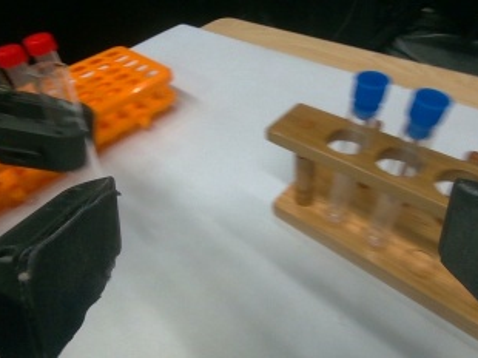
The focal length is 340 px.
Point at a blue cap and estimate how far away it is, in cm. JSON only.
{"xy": [429, 105], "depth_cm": 14.3}
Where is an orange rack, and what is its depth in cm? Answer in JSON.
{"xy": [121, 81], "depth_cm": 35.8}
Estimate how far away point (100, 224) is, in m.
0.076
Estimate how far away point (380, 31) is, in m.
1.609
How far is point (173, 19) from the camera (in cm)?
132.7
